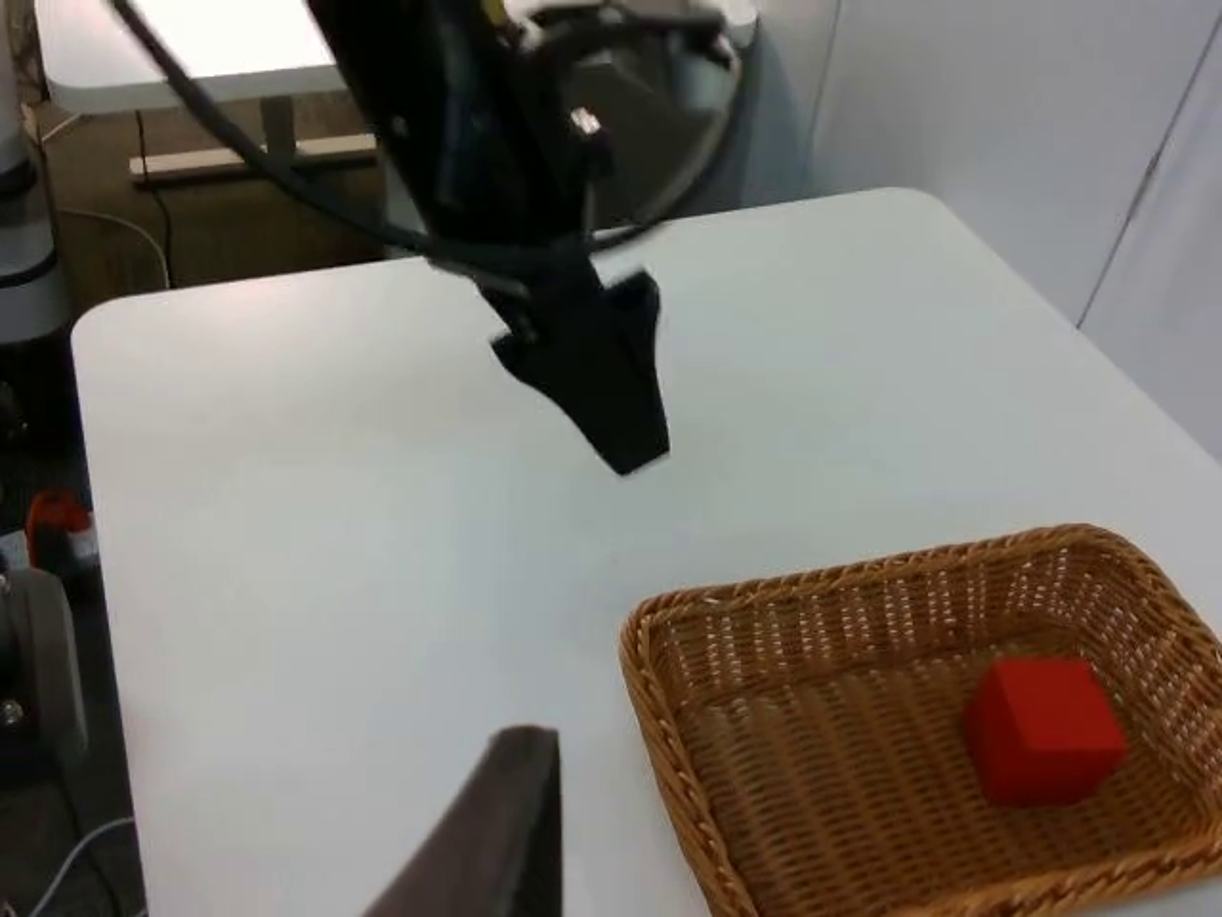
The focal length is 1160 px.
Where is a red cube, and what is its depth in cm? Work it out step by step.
Position in the image: (1045, 736)
Edges: (967, 732), (1121, 732)
Size in the image = 1121 - 967 = 154 px
True size: about 7.1 cm
Depth = focal length * true size / size in the image = 1160 * 7.1 / 154 = 53.5 cm
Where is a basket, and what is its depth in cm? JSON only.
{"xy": [799, 702], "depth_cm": 59.9}
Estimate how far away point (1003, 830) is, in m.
0.56
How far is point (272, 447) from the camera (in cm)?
70.1
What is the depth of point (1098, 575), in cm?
63.7
